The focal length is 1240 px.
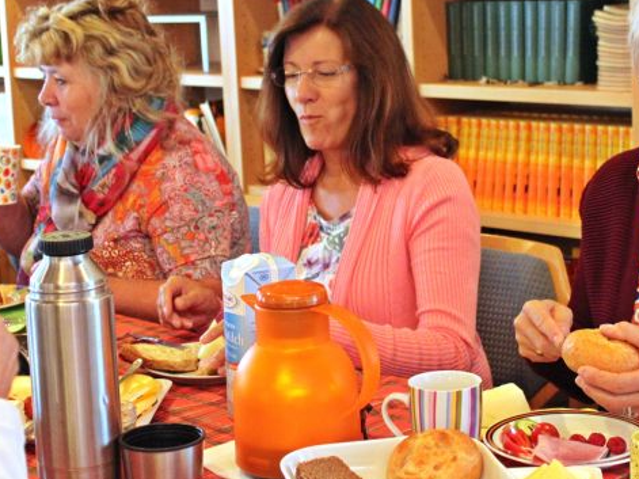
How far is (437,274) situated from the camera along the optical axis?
210 centimetres

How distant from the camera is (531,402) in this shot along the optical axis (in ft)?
7.36

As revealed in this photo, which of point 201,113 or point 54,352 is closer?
point 54,352

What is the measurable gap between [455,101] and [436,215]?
4.71 ft

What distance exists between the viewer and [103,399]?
1.43 m

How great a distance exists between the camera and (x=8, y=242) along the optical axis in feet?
9.91

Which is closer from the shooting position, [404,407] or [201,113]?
[404,407]

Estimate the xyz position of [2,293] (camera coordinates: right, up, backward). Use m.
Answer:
(-0.61, -0.10, -2.39)

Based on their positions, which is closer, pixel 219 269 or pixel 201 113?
pixel 219 269

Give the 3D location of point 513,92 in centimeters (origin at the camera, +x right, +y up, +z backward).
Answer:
(50, 38, -320)

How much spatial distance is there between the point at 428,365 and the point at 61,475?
0.75 m

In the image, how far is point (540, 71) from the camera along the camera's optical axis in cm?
324

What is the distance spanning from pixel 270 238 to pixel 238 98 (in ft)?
4.88

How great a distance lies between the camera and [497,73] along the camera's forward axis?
11.0ft

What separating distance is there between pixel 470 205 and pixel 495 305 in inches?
8.8

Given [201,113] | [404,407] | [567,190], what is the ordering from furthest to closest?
[201,113], [567,190], [404,407]

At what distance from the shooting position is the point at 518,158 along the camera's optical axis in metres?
3.31

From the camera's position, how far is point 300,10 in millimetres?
2315

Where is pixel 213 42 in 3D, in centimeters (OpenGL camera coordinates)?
(-38, 70, -440)

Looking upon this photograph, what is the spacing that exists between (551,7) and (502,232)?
0.66m

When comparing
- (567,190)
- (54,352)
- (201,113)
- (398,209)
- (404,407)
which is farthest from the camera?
(201,113)

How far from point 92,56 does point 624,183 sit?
4.22 feet

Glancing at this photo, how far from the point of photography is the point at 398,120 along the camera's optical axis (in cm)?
229
